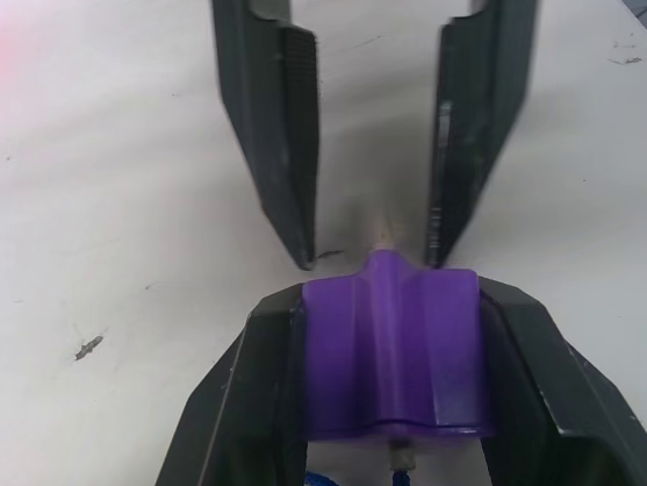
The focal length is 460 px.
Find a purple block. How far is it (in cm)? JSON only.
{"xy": [394, 356], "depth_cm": 7.1}
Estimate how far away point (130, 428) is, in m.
0.10
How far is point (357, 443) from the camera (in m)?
0.08
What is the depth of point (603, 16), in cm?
13.4
